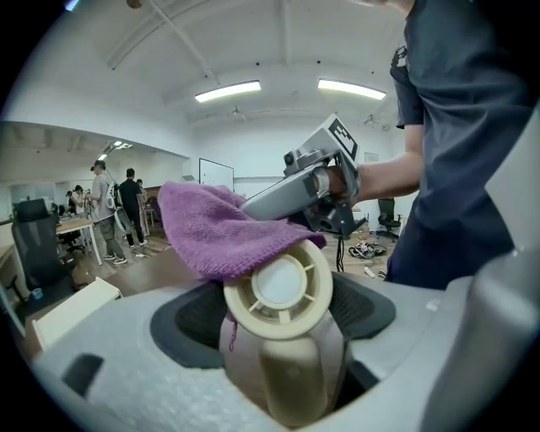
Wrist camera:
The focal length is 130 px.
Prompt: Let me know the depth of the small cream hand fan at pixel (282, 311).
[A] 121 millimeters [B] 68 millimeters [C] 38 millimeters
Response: B

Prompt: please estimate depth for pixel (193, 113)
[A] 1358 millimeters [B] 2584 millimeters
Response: B

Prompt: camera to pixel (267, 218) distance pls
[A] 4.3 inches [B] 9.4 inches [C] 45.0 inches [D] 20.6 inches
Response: A

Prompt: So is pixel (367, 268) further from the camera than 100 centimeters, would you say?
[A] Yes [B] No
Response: A

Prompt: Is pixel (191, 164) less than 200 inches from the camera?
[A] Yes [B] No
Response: A

